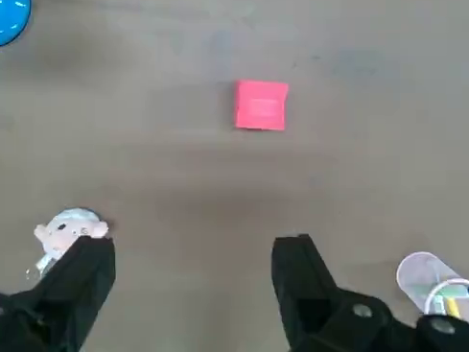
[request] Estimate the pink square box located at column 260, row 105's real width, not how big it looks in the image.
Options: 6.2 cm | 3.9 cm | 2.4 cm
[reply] 6.2 cm
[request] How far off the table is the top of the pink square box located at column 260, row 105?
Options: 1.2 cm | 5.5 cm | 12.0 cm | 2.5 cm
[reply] 12.0 cm
